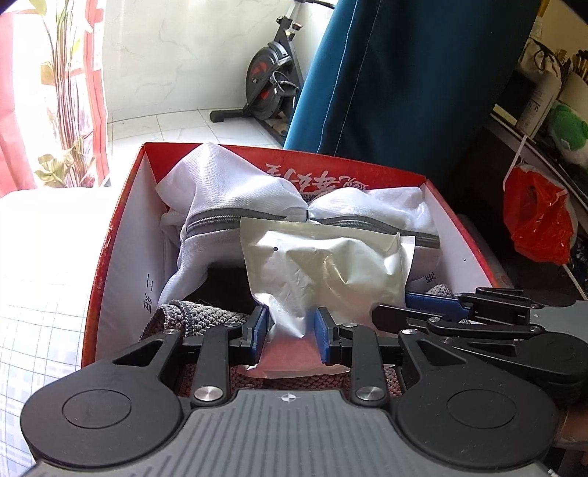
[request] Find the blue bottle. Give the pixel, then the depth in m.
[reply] Not in the image
[request] quick check: the surface at 422,43 or the surface at 199,240 closer to cam?
[reply] The surface at 199,240
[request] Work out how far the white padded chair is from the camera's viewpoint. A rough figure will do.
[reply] Not in frame
[request] How much distance separates the camera from the silvery plastic packet? A rough figure will do.
[reply] 0.17m
[request] Give a pixel on the blue curtain, and its distance along the optical axis in m.
[reply] 404,80, 0.30m
[request] Find an open red box. Give the pixel, then the depth in m.
[reply] 110,250, 0.13m
[request] Taking depth into account, what's the distance between the surface at 283,69 and the surface at 351,83? A rough figure will do.
[reply] 1.19m
